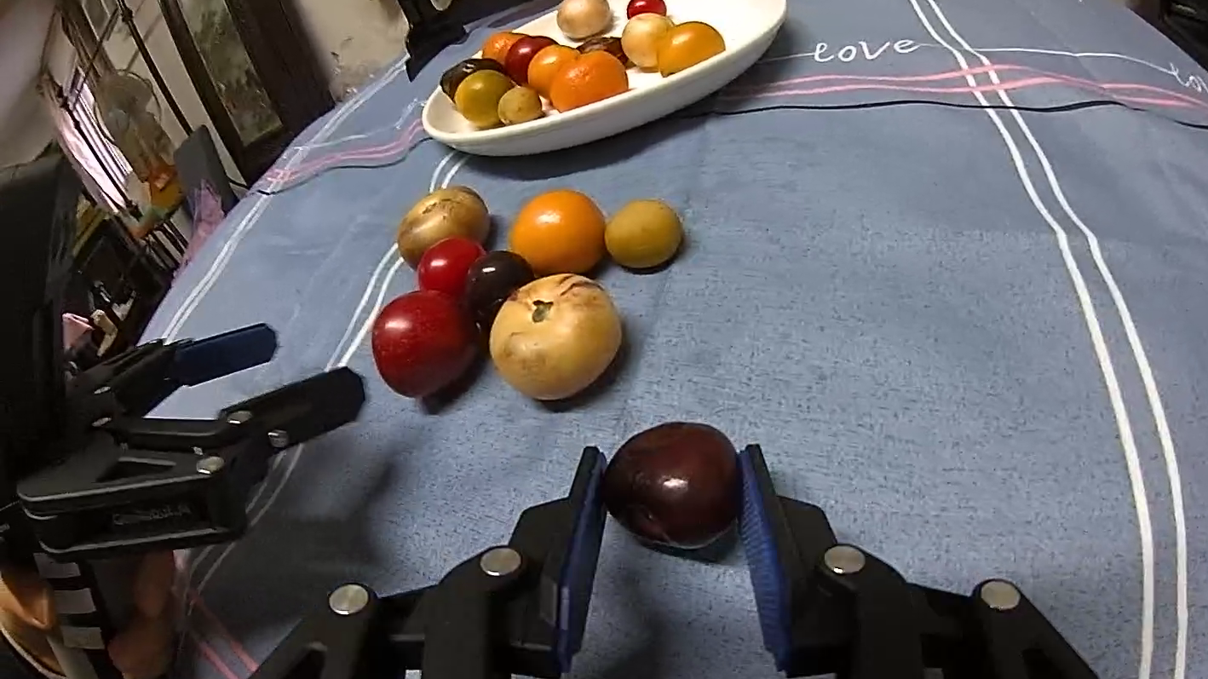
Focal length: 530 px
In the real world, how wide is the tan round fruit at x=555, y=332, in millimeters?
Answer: Maybe 40 mm.
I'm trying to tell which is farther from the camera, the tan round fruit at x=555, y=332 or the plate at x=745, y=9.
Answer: The plate, I'd say.
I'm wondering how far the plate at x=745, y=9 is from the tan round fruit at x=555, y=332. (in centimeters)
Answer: Approximately 29.8 cm.
